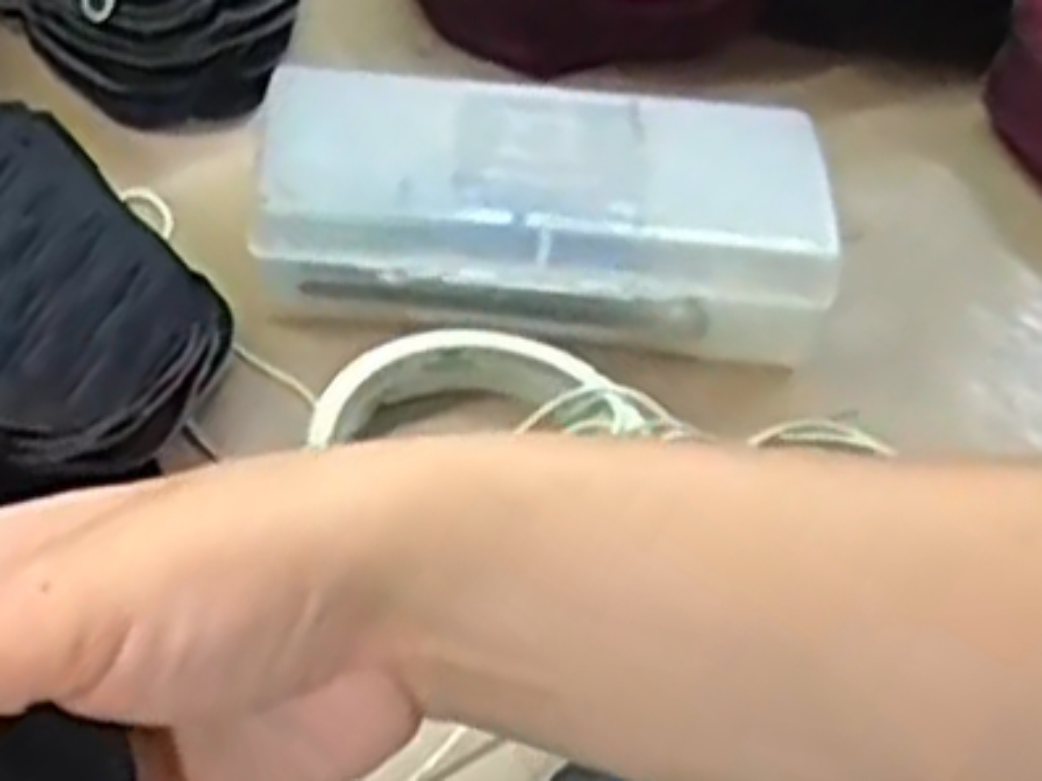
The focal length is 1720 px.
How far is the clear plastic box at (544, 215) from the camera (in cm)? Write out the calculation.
Endpoints: (256, 182), (839, 245)
Real size ≈ 17.1 cm
Apparent size = √((839 − 256)² + (245 − 182)²) = 586 px
Distance = focal length × real size / apparent size = 1720 × 17.1 / 586 = 50.2 cm
